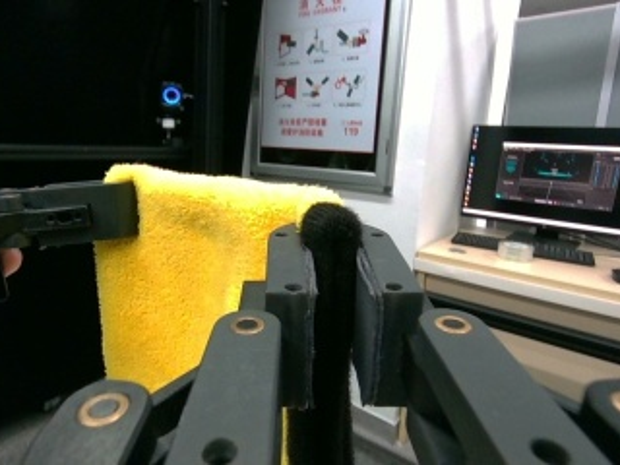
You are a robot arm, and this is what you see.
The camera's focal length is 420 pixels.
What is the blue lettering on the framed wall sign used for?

The lettering is red, not blue.

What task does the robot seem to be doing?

It seems to be handling cloths with its grippers.

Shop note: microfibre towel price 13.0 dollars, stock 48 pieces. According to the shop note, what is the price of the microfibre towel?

13.0 dollars

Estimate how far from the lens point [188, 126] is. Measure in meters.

1.52 m

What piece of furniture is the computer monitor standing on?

A desk

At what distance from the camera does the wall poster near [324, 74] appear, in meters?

1.50 m

